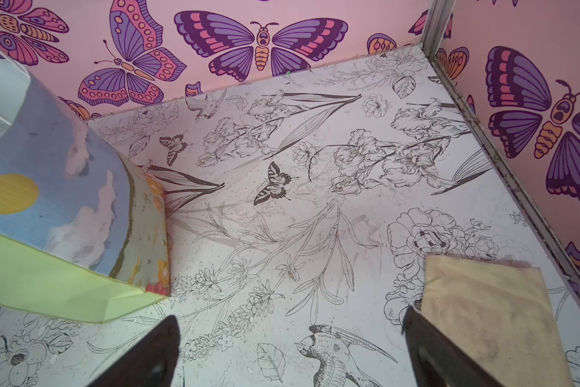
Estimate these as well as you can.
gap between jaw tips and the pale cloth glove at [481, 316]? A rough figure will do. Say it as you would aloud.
Two hundred ninety-nine millimetres.
